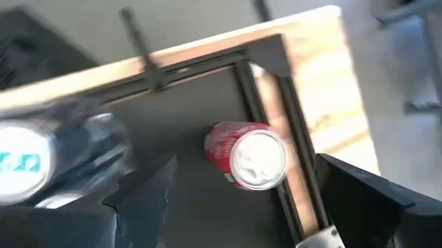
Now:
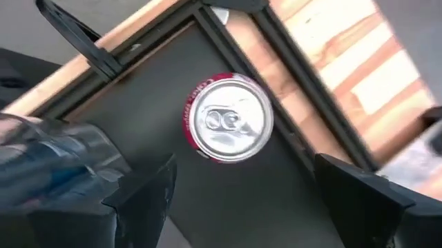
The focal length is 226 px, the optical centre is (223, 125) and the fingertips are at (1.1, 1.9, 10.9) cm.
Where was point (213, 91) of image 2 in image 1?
[253, 135]
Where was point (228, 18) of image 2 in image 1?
[260, 73]
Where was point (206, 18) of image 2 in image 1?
[244, 68]
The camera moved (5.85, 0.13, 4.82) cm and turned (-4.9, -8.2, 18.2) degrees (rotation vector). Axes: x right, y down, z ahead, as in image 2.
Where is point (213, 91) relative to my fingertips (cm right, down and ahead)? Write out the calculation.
Same point in image 1: (253, 135)
Lens distortion: small
Without the rotation = (253, 135) rotated by (4.9, 8.2, -18.2) degrees = (285, 101)
Parallax in x = 285 − 213 = 72 px
Pixels from centre = 285 − 223 = 62 px
Depth = (focal length × move right − pixels from centre × move ahead) ÷ parallax = (226 × 5.85 − 62 × 4.82) ÷ 72 = (1322.1 − 298.84) ÷ 72 = 1023.26 ÷ 72 = 14.2 cm
Right of the camera = (x − centre x) × depth ÷ focal length = (213 − 223) × 14.2 ÷ 226 = -0.6 cm
Down from the camera = (y − centre y) × depth ÷ focal length = (91 − 125) × 14.2 ÷ 226 = -2.1 cm
From the fingertips = (right, down, depth) − fingertips = (-0.6, -2.1, 14.2) − (1.1, 1.9, 10.9) = (-1.7, -4.0, 3.3) cm
Would the fingertips close on that exact spot? no
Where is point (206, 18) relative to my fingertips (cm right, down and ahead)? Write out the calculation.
Same point in image 1: (244, 68)
Lens distortion: small
Without the rotation = (244, 68) rotated by (4.9, 8.2, -18.2) degrees = (255, 37)
Parallax in x = 255 − 206 = 49 px
Pixels from centre = 255 − 223 = 32 px
Depth = (focal length × move right − pixels from centre × move ahead) ÷ parallax = (226 × 5.85 − 32 × 4.82) ÷ 49 = (1322.1 − 154.24) ÷ 49 = 1167.86 ÷ 49 = 23.8 cm
Right of the camera = (x − centre x) × depth ÷ focal length = (206 − 223) × 23.8 ÷ 226 = -1.8 cm
Down from the camera = (y − centre y) × depth ÷ focal length = (18 − 125) × 23.8 ÷ 226 = -11.3 cm
From the fingertips = (right, down, depth) − fingertips = (-1.8, -11.3, 23.8) − (1.1, 1.9, 10.9) = (-2.9, -13.2, 12.9) cm
Would the fingertips close on that exact spot? no
